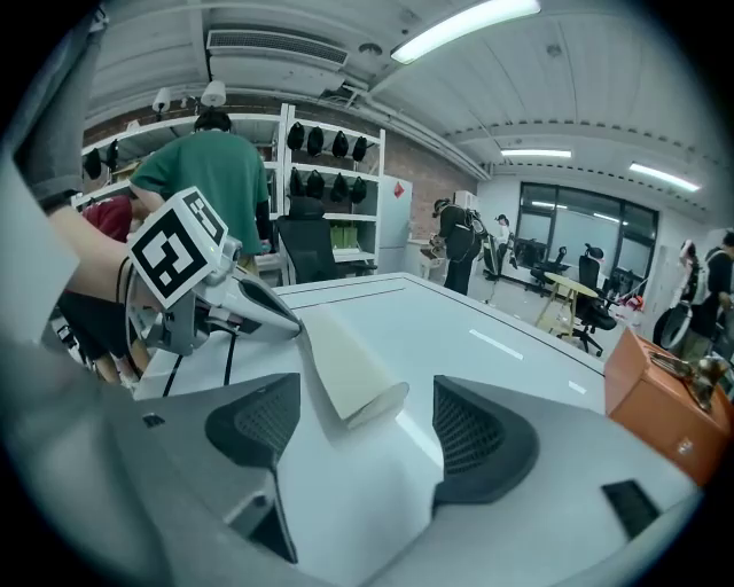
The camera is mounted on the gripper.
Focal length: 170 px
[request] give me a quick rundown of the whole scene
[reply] A fisheye view from a gripper over a glossy white table, with a cream sheet-like item between the jaws and a second gripper carrying a black-and-white marker cube at the left. An orange box with a shiny metallic item on top sits at the right. Behind is a busy workshop-style room with several people, shelving, chairs, a small round table and dark-framed windows.
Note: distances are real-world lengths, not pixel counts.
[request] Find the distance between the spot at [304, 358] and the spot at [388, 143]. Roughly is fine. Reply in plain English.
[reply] Roughly 3.2 m in a straight line.
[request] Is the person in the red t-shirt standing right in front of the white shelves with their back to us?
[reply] No, that person's shirt is green.
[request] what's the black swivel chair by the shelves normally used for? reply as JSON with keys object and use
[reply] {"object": "swivel chair", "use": "sitting at a desk or workstation"}
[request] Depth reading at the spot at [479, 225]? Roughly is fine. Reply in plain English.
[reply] Estimated at 1.6 m.
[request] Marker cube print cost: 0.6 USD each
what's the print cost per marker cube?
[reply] Each marker cube costs 0.6 USD to print.
